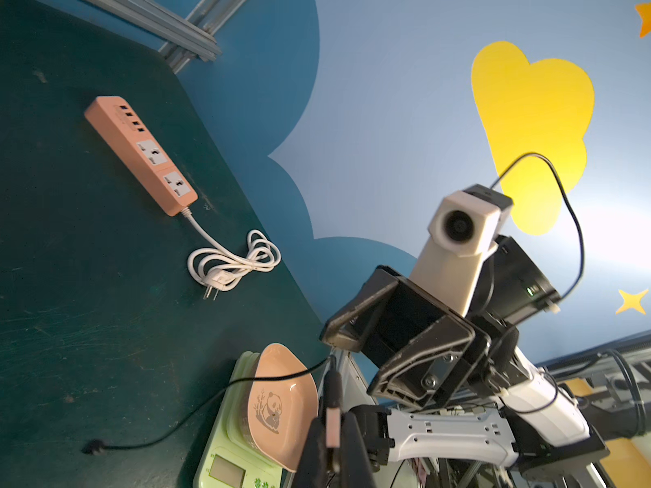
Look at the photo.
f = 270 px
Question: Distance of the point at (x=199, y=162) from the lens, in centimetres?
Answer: roughly 53.4 cm

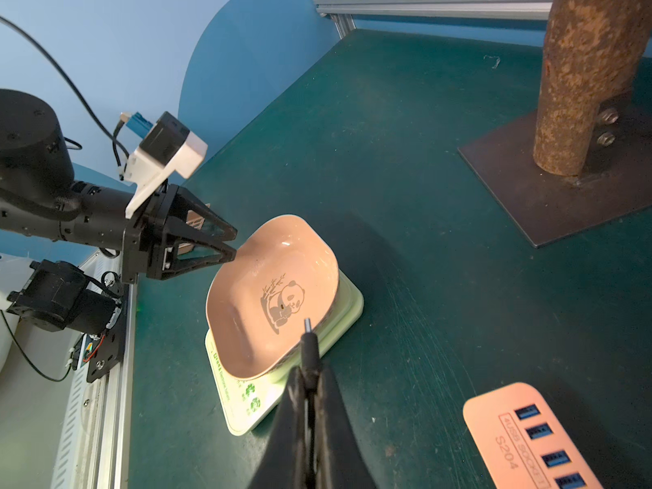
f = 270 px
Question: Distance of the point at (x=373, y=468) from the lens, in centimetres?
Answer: roughly 23.2 cm

